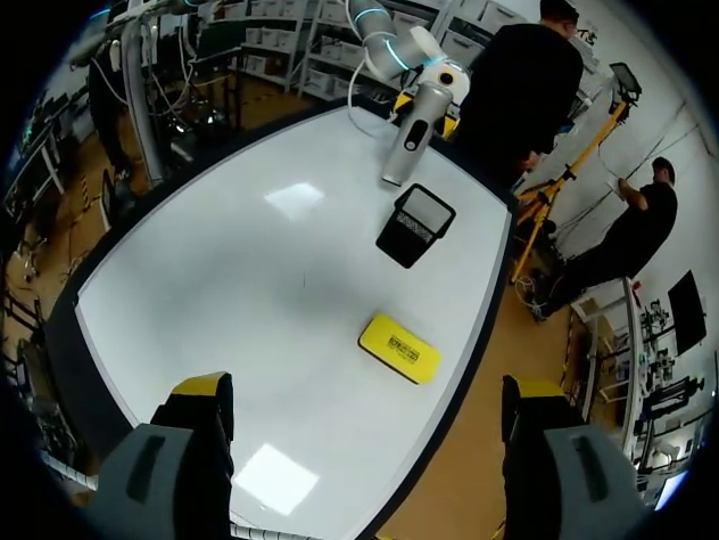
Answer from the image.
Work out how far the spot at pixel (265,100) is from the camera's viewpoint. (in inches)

Around 75.1 inches

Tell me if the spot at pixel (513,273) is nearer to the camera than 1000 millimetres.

No

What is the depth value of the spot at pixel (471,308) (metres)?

Around 0.381 metres

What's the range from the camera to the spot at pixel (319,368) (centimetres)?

Around 28.0 centimetres

